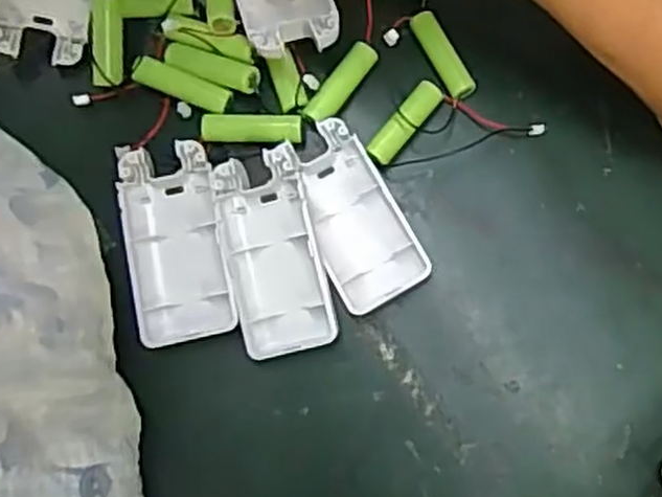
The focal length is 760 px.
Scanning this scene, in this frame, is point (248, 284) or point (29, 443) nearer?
point (29, 443)

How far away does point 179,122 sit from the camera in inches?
16.34

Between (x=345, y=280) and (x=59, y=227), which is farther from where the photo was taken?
(x=345, y=280)

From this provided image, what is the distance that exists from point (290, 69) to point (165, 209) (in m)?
0.094

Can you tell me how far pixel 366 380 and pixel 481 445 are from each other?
2.51 inches

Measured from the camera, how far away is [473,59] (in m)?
0.404

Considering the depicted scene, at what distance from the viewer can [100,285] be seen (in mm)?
351

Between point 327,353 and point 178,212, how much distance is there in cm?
10.3

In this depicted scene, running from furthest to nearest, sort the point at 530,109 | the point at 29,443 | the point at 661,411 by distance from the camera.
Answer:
the point at 530,109 > the point at 661,411 > the point at 29,443

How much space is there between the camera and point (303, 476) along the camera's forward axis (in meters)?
0.379

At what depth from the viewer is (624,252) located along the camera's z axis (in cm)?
37.5

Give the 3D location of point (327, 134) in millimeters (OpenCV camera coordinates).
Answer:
(0, -59, 395)

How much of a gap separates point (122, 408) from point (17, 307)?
82 millimetres

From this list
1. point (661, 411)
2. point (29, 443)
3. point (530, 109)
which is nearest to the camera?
point (29, 443)

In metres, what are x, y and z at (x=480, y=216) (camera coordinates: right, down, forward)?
(0.078, -0.017, 0.391)

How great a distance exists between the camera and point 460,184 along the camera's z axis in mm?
393

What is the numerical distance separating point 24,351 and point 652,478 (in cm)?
27.0

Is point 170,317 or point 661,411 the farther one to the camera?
point 170,317

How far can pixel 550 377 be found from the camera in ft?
1.213

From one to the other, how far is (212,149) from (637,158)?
221mm

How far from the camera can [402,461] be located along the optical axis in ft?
1.228

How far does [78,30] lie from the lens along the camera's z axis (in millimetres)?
428

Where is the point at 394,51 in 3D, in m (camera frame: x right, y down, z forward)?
(0.034, -0.105, 0.400)
